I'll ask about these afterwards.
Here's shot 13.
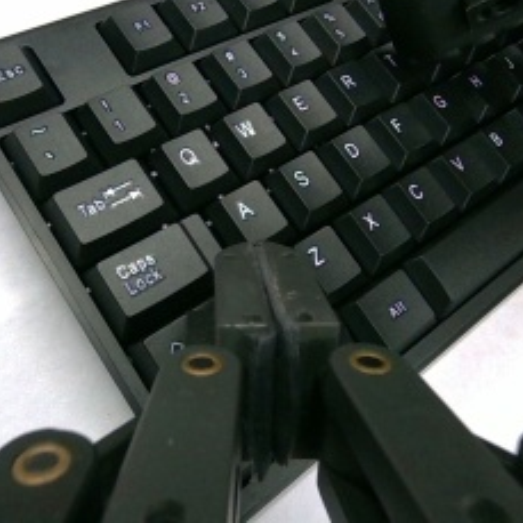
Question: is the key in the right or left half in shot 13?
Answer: left

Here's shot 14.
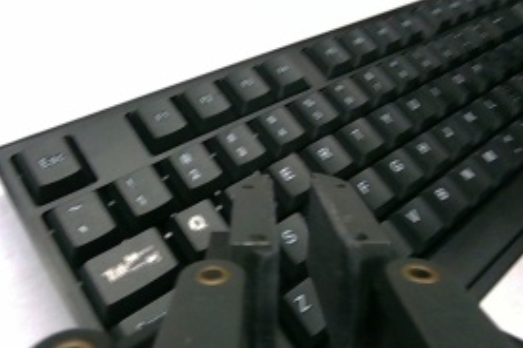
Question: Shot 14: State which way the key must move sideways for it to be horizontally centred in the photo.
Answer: right

